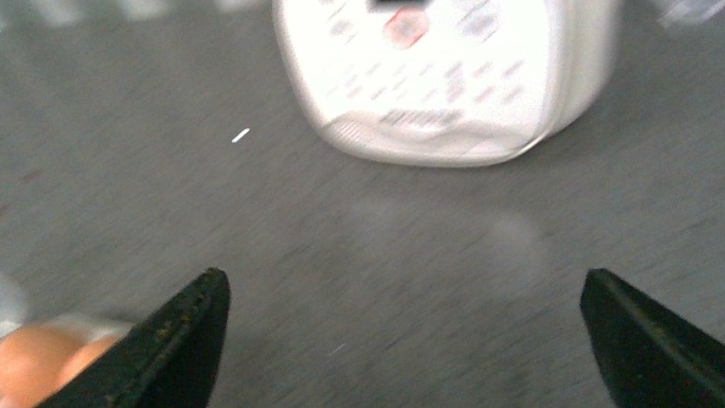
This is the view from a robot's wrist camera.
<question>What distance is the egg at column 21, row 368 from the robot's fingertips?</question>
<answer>10.4 in</answer>
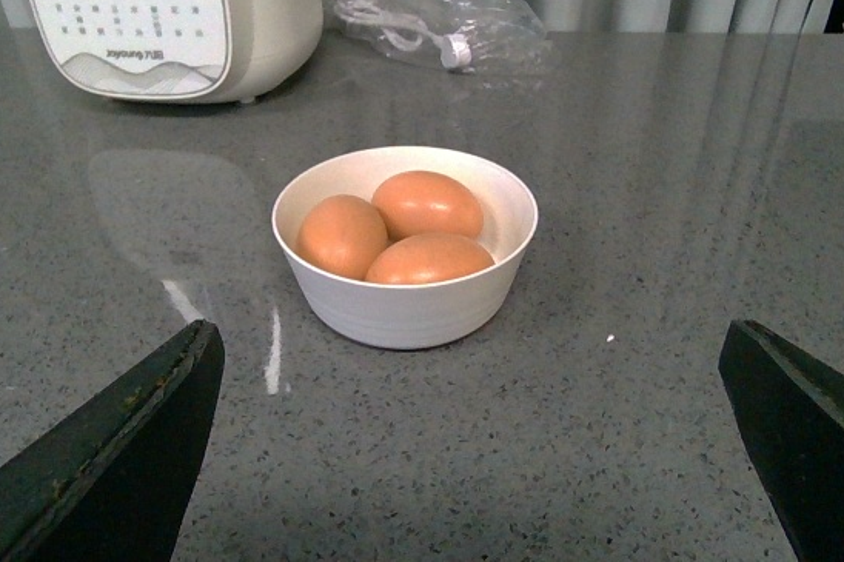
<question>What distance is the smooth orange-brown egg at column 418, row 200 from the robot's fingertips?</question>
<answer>7.9 in</answer>
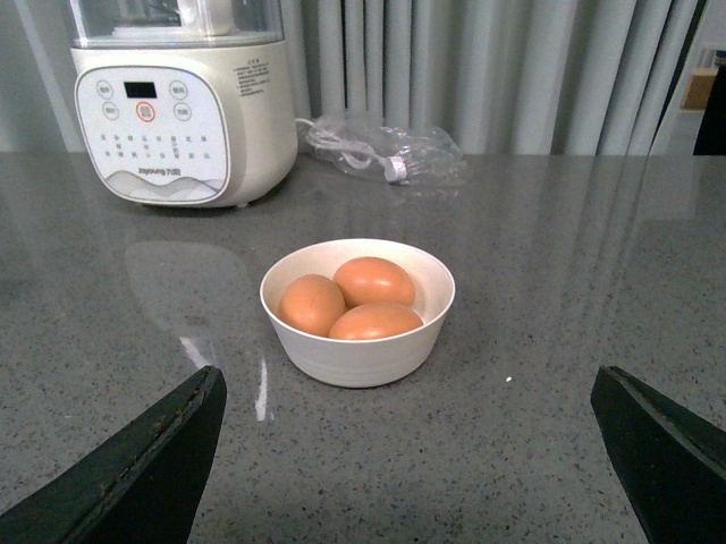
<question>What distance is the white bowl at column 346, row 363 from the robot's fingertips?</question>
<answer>5.7 in</answer>
